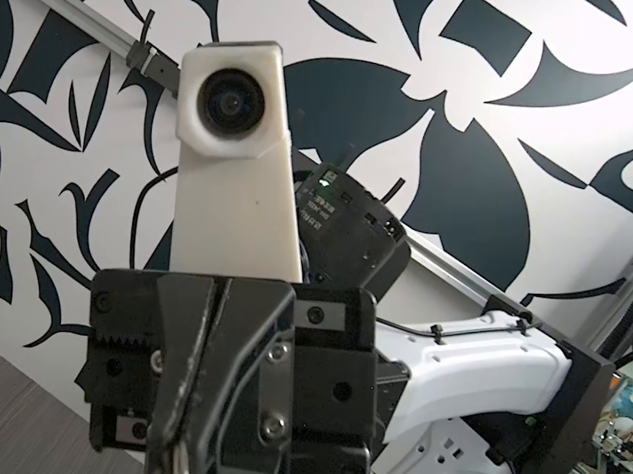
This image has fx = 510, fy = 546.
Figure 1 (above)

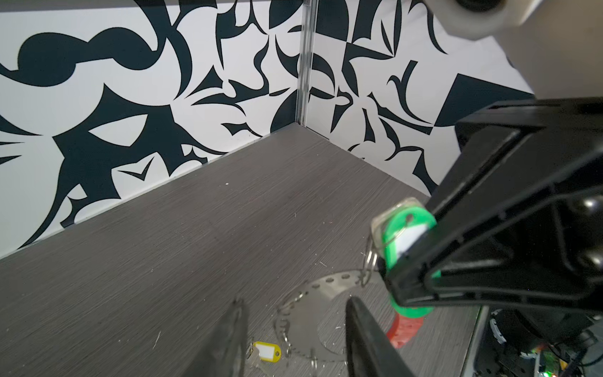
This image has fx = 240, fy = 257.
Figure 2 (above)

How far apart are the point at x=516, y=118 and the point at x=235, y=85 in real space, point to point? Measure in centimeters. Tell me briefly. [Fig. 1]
Estimated: 66 centimetres.
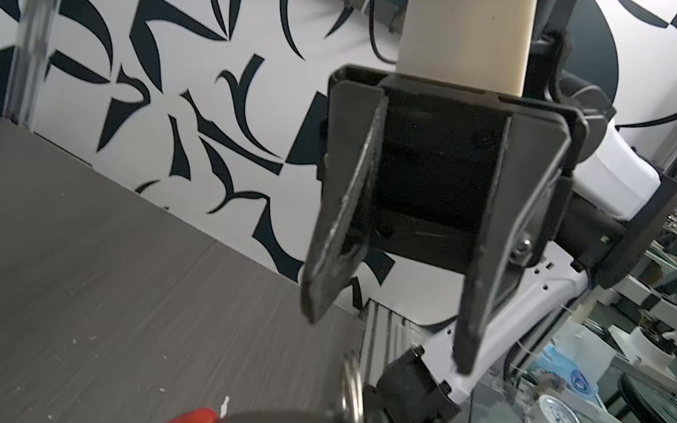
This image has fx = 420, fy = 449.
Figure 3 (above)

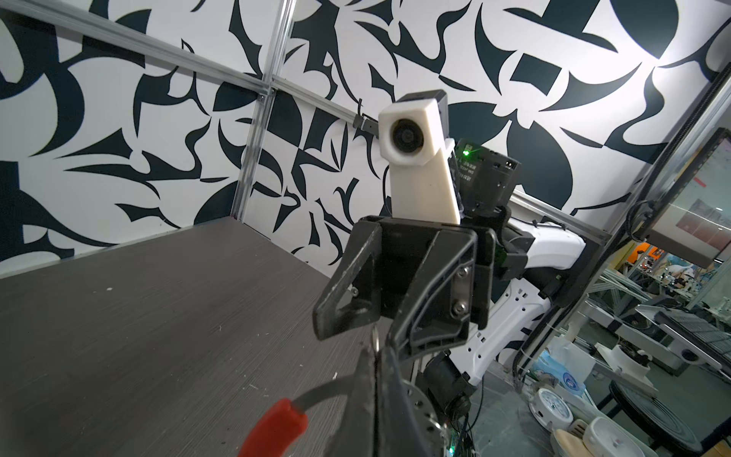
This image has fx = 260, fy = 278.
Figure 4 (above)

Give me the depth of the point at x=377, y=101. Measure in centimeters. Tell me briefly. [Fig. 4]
I'd estimate 73 centimetres.
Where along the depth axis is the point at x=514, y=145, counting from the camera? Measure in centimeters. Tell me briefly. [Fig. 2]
The depth is 10 centimetres.
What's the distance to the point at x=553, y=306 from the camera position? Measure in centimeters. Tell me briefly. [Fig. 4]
It's about 43 centimetres away.
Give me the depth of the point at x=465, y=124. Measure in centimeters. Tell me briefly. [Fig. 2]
About 13 centimetres from the camera.
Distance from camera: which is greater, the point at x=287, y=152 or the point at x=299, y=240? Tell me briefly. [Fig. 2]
That would be the point at x=287, y=152.
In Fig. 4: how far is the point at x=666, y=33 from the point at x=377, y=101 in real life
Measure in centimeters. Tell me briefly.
Roughly 64 centimetres in a straight line.
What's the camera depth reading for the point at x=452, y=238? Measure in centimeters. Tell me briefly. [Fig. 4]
16 centimetres, roughly.
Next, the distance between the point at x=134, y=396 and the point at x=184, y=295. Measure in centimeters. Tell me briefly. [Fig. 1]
Looks like 5 centimetres.
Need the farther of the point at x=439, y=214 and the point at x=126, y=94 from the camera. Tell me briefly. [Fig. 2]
The point at x=126, y=94 sits farther back.
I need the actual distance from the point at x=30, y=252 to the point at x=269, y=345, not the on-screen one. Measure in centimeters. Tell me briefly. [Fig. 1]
~69 centimetres
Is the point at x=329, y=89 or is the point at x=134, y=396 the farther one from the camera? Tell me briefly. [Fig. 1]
That's the point at x=329, y=89.
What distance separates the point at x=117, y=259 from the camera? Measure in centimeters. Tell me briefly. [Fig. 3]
Close to 60 centimetres.
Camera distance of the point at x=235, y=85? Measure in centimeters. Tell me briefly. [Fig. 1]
The camera is 17 centimetres from the point at x=235, y=85.
